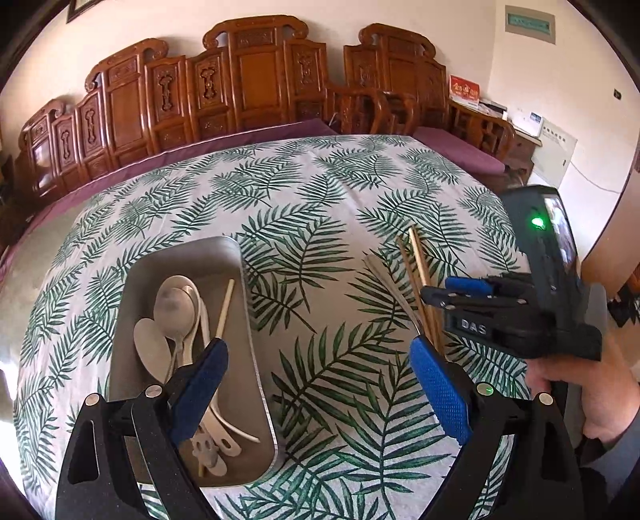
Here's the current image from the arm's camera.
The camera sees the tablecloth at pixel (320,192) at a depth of 373 mm.
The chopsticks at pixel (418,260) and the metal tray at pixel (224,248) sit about 210 mm from each other.
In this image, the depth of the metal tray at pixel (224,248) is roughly 222 mm.
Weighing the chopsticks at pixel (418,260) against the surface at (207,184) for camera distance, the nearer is the chopsticks at pixel (418,260).
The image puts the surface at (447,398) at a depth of 75 mm.
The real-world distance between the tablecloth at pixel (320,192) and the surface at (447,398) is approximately 348 mm.
